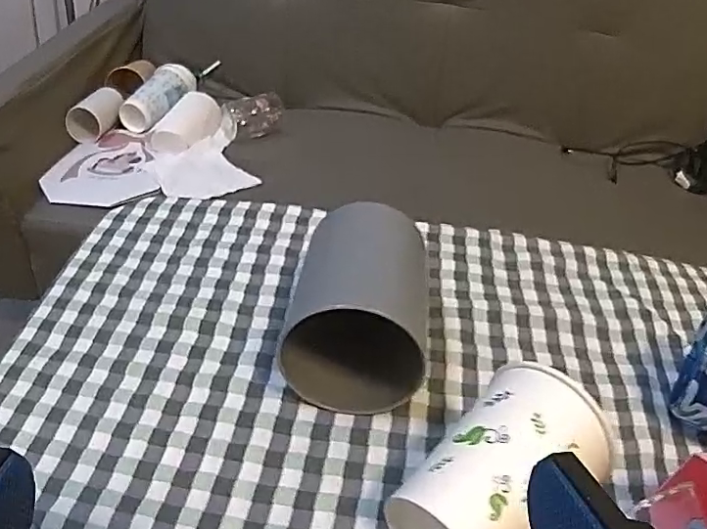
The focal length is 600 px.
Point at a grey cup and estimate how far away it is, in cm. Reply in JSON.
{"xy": [353, 340], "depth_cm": 32.9}
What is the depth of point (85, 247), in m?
0.404
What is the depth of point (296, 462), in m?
0.275
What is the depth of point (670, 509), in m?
0.213
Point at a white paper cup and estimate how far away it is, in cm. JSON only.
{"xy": [456, 517], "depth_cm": 19.5}
